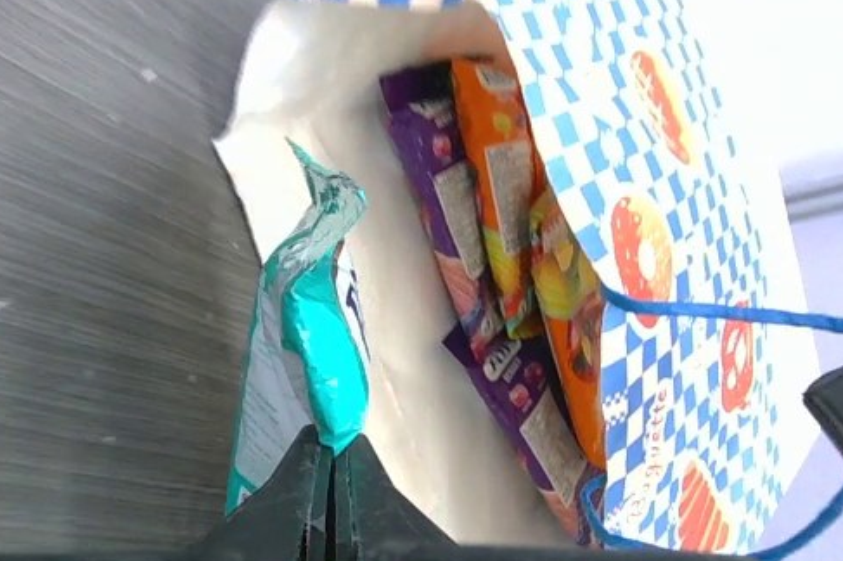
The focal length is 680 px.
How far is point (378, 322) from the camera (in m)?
0.35
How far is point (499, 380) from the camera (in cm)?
40.2
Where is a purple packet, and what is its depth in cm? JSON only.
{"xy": [424, 130], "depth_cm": 35.2}
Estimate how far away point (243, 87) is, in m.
0.29
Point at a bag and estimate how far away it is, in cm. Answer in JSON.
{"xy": [670, 206], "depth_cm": 25.7}
